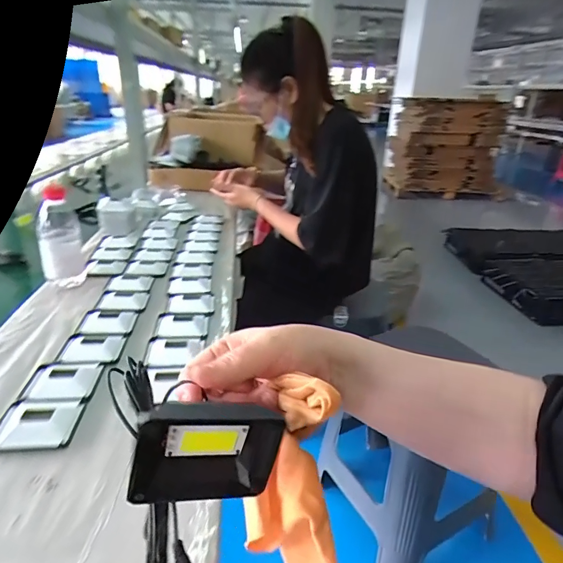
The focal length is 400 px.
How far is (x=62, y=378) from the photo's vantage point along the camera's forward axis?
0.47 metres

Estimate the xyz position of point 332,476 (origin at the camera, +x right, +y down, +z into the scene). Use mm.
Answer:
(142, 542, 1099)

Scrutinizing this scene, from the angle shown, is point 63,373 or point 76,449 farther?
point 63,373

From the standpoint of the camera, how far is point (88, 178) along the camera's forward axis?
1.43 m

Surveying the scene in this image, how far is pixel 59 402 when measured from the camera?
439mm

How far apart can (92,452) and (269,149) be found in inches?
81.37

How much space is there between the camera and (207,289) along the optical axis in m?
0.72

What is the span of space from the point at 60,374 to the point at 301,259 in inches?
29.03

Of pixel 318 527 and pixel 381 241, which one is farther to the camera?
pixel 381 241

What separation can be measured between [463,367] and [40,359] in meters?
0.51

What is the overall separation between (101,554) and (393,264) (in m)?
1.91

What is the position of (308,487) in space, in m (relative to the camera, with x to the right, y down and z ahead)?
(0.017, 0.129, 0.247)

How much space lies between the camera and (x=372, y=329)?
4.000ft

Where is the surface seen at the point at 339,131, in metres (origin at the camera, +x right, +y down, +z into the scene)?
(0.129, -0.334, 0.881)

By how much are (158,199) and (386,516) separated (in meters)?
1.07

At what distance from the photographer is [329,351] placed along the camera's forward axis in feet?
0.96

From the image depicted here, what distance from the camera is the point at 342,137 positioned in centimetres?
89.4

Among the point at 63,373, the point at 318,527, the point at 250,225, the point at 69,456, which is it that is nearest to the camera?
the point at 318,527

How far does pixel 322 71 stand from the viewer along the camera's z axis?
0.85m

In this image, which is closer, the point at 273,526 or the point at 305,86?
the point at 273,526

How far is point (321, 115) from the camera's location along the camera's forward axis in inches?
34.32

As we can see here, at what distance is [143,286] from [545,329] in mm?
2405

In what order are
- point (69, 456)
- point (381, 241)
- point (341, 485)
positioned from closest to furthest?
point (69, 456) < point (341, 485) < point (381, 241)
